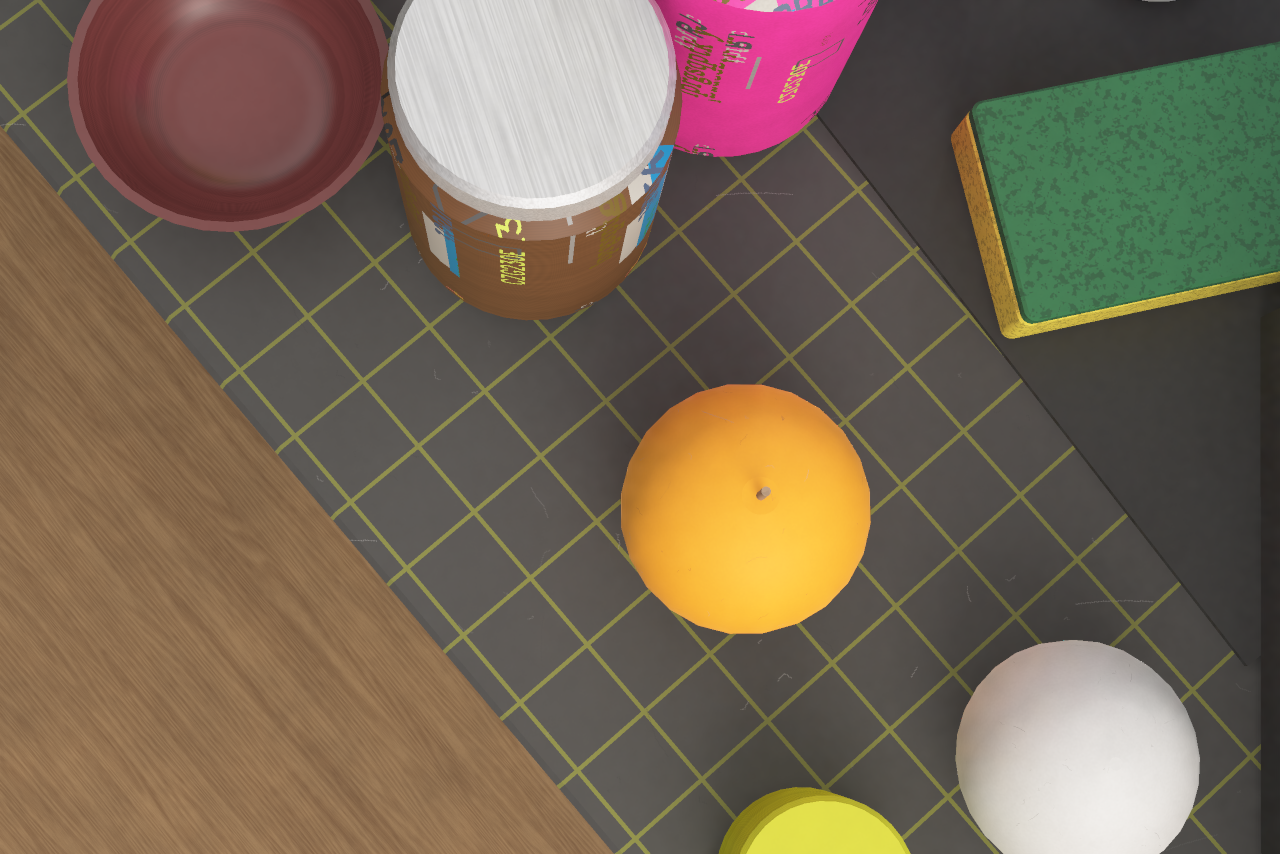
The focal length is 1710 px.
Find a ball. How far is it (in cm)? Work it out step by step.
Position in the image: (1077, 753)
Edge pixels: (956, 747), (1197, 747)
Size in pixels = 1197 - 956 = 241 px
Real size ≈ 6.4 cm
Depth = focal length · real size / size in pixels = 1710 · 6.4 / 241 = 45.4 cm
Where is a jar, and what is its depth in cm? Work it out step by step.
Position in the image: (531, 144)
Edge pixels: (393, 160), (669, 160)
Size in pixels = 669 - 393 = 276 px
Real size ≈ 6.9 cm
Depth = focal length · real size / size in pixels = 1710 · 6.9 / 276 = 42.8 cm
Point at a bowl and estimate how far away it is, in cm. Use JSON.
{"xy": [227, 104], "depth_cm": 52.4}
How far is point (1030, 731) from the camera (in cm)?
45.7
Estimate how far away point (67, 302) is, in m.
1.165
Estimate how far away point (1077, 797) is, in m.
0.449
